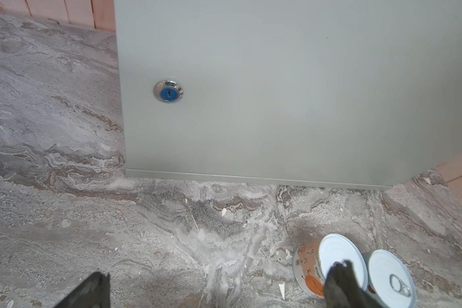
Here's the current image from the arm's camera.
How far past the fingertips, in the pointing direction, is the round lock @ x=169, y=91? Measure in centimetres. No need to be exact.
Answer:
14
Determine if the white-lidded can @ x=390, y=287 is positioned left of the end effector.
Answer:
no
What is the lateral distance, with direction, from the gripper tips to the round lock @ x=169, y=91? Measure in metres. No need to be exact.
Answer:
left: 0.04
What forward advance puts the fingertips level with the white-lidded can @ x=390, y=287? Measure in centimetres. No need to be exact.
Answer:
13
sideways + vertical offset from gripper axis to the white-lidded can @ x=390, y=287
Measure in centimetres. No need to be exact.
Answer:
right: 24, then down: 20
